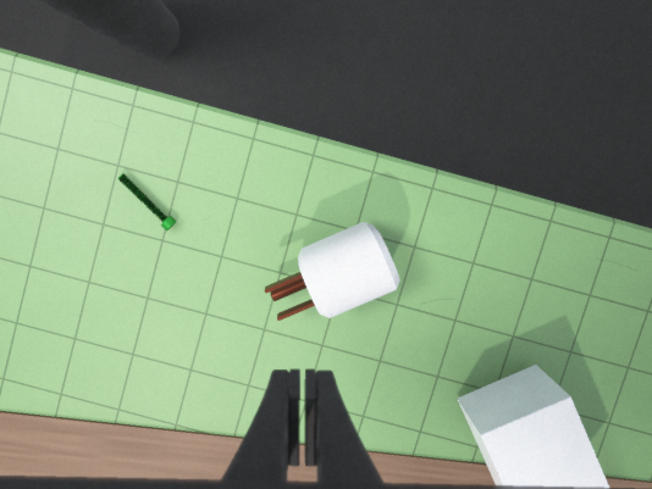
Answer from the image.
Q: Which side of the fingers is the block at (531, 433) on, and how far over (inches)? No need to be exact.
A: 4 in right
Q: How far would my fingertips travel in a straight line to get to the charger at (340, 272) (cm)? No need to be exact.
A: 11 cm
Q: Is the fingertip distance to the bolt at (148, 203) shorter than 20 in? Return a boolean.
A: true
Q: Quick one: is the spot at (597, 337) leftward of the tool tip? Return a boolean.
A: false
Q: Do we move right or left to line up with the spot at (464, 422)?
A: right
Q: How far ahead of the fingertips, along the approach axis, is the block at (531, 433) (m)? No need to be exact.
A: 0.11 m
